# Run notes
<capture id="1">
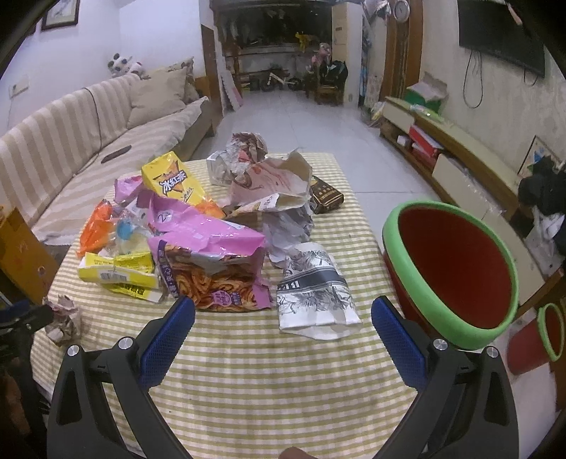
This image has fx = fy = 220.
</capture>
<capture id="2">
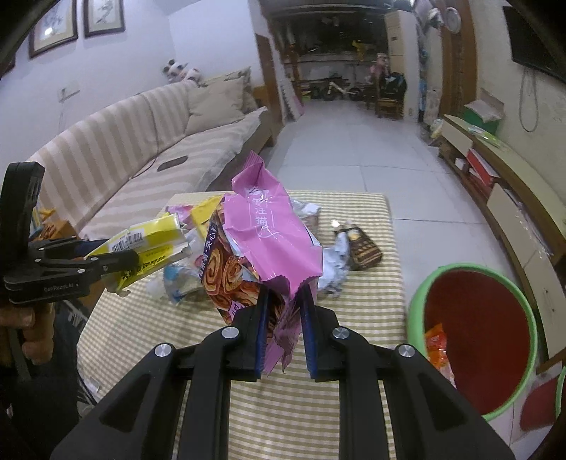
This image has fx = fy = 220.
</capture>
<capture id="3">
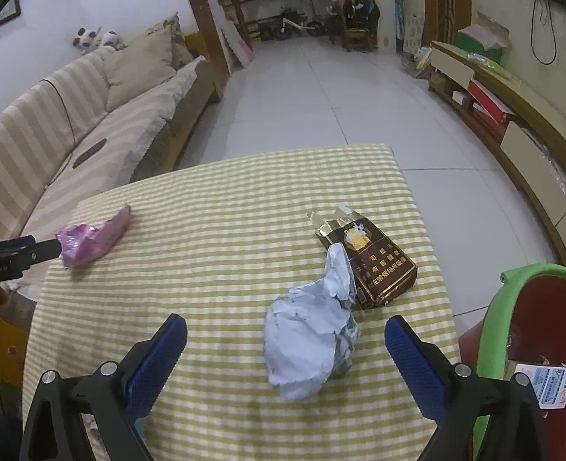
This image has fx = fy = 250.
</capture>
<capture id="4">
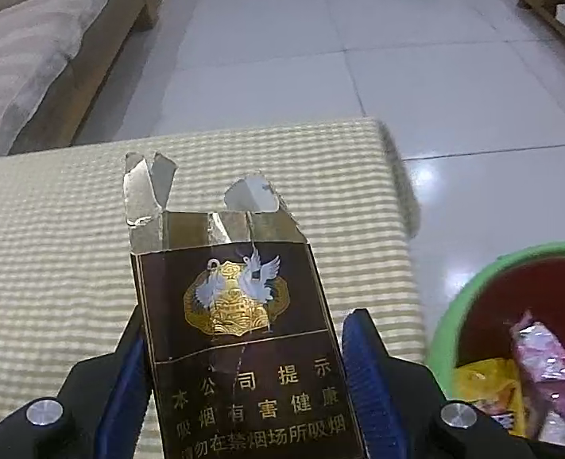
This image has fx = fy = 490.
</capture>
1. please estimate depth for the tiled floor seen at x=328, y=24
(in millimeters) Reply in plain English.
Estimated at 1739 mm.
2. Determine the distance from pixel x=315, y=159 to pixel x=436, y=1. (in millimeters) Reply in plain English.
I'd say 1723 mm.
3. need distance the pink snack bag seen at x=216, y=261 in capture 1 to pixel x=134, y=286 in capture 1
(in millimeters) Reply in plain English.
Just about 148 mm.
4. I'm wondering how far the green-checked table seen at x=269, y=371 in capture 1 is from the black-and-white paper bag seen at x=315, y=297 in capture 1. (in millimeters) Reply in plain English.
~84 mm
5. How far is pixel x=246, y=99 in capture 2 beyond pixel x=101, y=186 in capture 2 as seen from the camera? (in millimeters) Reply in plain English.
Pixel x=246, y=99 in capture 2 is 689 mm farther back.
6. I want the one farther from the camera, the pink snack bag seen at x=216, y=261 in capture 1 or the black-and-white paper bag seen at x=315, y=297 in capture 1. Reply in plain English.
The black-and-white paper bag sits farther back.
